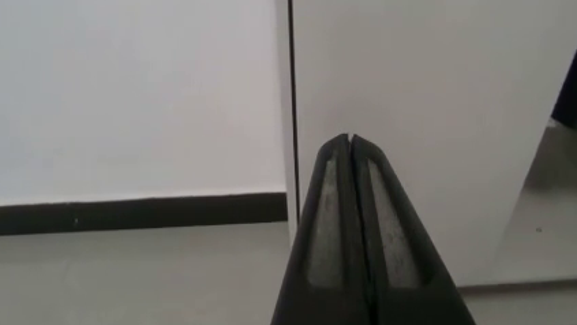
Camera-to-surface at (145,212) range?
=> 30.4 in
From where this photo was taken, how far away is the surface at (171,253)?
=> 29.6 in
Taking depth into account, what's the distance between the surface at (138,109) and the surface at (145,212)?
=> 7.8 in
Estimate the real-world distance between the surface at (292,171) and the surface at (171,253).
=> 17.0 in
